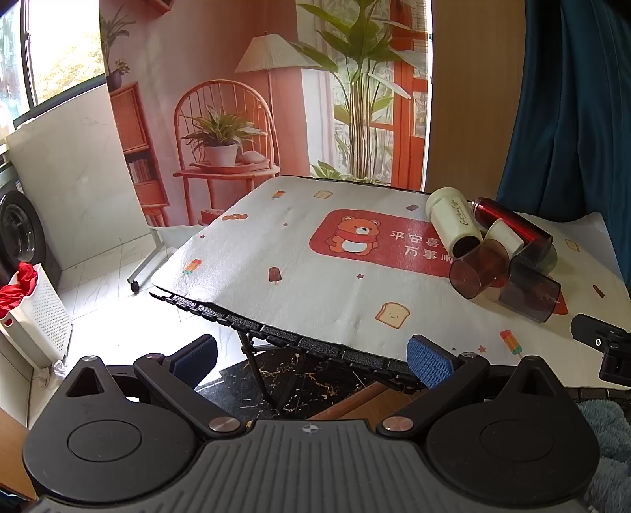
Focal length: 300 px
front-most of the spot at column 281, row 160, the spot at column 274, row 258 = spot at column 274, row 258
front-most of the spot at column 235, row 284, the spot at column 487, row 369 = spot at column 487, row 369
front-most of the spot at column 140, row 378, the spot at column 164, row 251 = spot at column 140, row 378
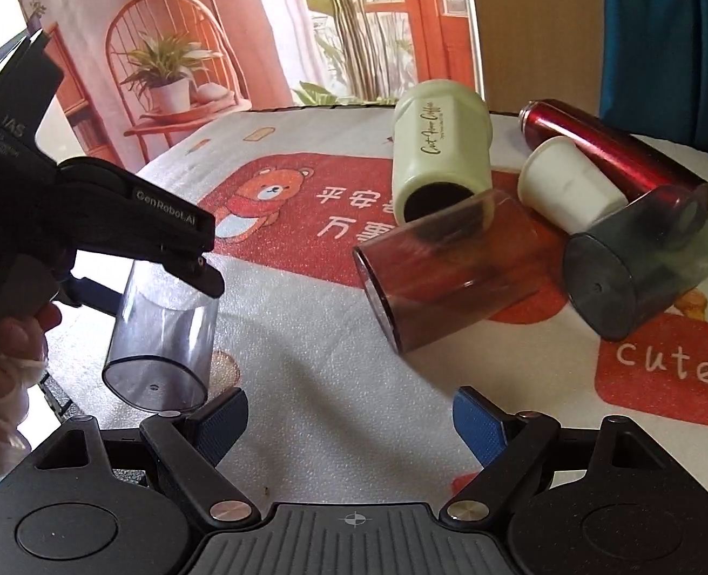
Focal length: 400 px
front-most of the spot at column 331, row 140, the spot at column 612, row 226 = spot at column 612, row 226
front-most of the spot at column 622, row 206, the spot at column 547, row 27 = spot at column 622, row 206
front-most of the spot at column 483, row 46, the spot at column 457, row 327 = spot at column 457, row 327
